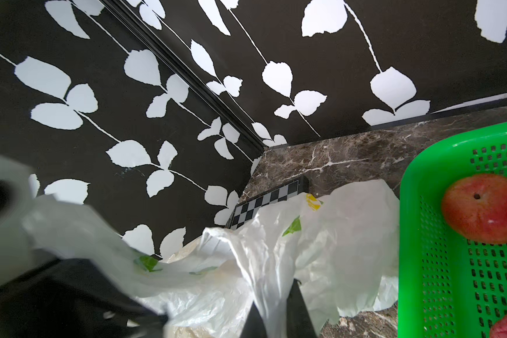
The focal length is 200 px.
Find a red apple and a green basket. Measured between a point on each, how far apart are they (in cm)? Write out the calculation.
Red apple: pixel (488, 209), depth ≈ 20.2 cm
Green basket: pixel (467, 281), depth ≈ 22.9 cm
Difference in the image plane ≈ 8.3 cm
Depth difference = 22.9 − 20.2 = 2.7 cm
Total distance = √(difference in the image plane² + depth difference²) = √(8.3² + 2.7²) = 8.7 cm
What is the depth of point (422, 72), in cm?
36.1
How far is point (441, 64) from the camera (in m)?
0.34
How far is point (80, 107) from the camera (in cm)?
51.8
